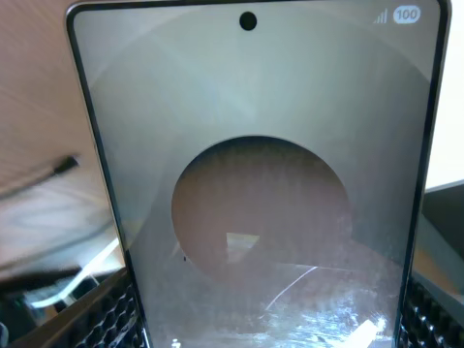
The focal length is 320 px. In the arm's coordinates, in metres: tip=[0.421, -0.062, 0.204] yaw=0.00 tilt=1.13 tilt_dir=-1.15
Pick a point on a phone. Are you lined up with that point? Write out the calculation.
Phone: at (261, 100)
Spot straight below the gripper: (274, 286)
Error right in the image ≈ 0.028 m (as if seen from straight overhead; perspective puts the point's pixel left of the landing spot)
Error up in the image ≈ 0.030 m
Image right, in the arm's axes = (cos(yaw), sin(yaw)) = (cos(0.00), sin(0.00)) = (1.000, 0.000)
Image up, in the arm's axes = (-sin(yaw), cos(yaw)) = (0.000, 1.000)
Move = error right × image right + error up × image up = 0.028 × (1.000, 0.000) + 0.030 × (0.000, 1.000) = (0.028, 0.030) m
Target = tip + move = (0.421, -0.062) + (0.028, 0.030) = (0.449, -0.032) m
Distance to move = √(0.028² + 0.030²) = 0.041 m
Lined up (within 0.02 m)? 0.041 ≥ 0.02, so no
